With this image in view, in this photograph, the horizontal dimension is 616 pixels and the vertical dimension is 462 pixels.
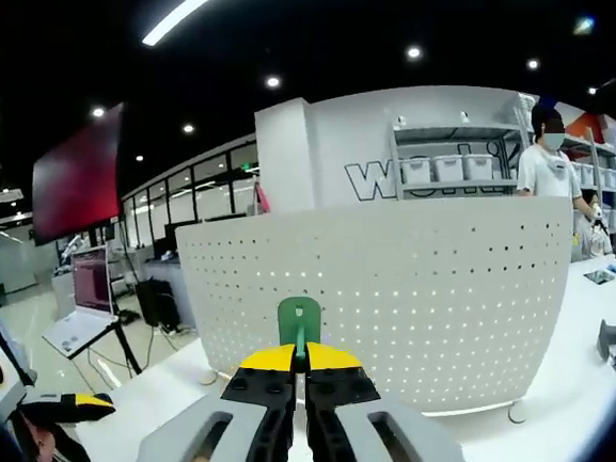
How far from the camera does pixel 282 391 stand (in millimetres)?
63

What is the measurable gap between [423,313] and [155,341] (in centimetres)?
254.7

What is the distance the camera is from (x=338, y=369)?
3.11 inches

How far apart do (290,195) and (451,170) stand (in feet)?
5.924

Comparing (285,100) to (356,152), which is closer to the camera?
(356,152)

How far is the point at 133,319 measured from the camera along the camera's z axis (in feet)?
7.274

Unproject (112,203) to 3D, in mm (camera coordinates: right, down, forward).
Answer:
(-511, -80, 424)

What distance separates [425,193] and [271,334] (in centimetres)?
252.1

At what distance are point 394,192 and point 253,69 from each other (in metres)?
2.286

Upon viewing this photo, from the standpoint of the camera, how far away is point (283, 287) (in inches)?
13.08

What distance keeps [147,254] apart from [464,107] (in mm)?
6077

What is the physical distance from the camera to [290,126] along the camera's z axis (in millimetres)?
2587

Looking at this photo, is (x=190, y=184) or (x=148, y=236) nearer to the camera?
(x=190, y=184)

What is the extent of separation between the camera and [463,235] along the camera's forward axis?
0.739 ft

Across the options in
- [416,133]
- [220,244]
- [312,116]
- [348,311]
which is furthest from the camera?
[312,116]

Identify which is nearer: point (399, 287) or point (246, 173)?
point (399, 287)

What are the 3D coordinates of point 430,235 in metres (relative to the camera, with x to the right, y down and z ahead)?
(0.147, 0.004, 0.243)

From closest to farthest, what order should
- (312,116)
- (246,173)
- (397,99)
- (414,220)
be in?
(414,220), (397,99), (312,116), (246,173)

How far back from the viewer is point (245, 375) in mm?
69

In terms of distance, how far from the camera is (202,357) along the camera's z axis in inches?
20.37

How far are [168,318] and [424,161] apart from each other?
3156 millimetres

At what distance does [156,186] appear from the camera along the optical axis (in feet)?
15.312

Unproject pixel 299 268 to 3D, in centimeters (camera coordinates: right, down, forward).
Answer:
(-1.2, 5.3, 31.7)
